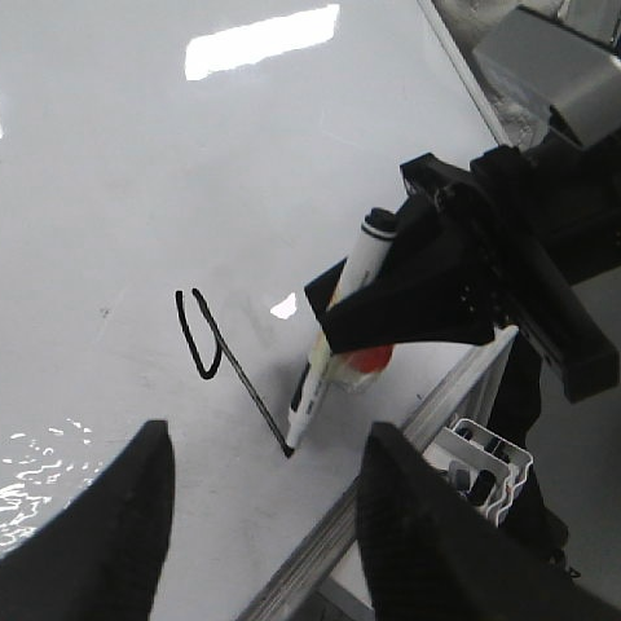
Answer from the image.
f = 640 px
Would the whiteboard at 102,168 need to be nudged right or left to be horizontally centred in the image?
Right

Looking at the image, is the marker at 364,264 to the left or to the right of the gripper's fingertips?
Right

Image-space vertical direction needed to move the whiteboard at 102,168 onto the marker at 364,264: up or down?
Down

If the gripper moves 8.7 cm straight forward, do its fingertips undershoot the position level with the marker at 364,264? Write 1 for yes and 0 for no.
1

